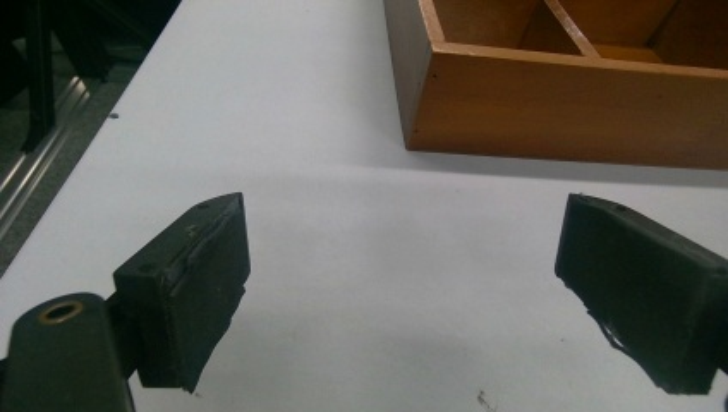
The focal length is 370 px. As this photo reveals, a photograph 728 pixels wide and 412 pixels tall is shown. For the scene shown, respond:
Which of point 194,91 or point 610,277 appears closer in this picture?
point 610,277

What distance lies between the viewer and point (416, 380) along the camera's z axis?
0.110 metres

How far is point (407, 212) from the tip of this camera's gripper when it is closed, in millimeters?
40

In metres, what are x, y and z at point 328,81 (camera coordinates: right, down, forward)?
(-0.019, -0.069, 0.206)

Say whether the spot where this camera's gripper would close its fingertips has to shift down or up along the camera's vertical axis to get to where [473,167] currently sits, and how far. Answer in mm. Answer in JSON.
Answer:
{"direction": "up", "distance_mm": 24}

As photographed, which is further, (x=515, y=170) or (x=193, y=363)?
(x=515, y=170)

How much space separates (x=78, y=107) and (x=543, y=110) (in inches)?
52.91

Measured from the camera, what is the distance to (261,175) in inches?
6.08

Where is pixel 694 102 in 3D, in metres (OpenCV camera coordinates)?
(0.139, -0.043, 0.154)

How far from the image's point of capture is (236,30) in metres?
0.230

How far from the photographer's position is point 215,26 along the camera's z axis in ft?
0.752

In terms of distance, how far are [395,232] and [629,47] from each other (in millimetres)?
247

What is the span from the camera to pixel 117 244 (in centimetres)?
12.6

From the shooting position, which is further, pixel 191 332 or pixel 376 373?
pixel 376 373

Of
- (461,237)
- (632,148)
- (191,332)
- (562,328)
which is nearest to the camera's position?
(191,332)

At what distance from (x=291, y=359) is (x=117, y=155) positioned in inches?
4.40

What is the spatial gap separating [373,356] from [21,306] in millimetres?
105

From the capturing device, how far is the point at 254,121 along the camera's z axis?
0.579 feet

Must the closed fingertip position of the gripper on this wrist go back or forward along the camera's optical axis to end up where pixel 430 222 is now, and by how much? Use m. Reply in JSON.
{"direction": "forward", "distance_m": 0.037}

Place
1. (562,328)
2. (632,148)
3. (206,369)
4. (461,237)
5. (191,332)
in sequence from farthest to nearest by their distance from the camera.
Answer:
(632,148) > (461,237) > (562,328) > (206,369) > (191,332)

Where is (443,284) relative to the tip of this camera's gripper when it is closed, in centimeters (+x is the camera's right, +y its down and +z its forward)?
(1.8, 2.1, 2.0)

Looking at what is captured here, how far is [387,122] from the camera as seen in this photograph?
18.8 centimetres

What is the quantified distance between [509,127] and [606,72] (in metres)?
0.040

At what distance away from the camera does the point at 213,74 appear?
0.645 feet

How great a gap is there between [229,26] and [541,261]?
222 mm

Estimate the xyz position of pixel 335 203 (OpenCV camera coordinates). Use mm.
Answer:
(-11, -1, 150)

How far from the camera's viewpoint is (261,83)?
19.7 cm
